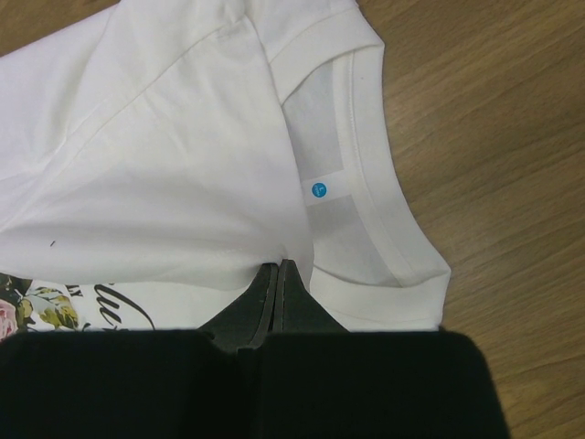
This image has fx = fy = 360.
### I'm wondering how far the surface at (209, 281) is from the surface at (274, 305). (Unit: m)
0.135 m

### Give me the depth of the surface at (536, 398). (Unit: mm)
212 mm

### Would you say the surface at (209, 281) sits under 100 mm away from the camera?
no

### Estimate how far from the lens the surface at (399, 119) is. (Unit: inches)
8.0 in

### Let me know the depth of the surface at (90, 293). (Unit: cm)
24.9 cm

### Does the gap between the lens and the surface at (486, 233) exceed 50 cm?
no

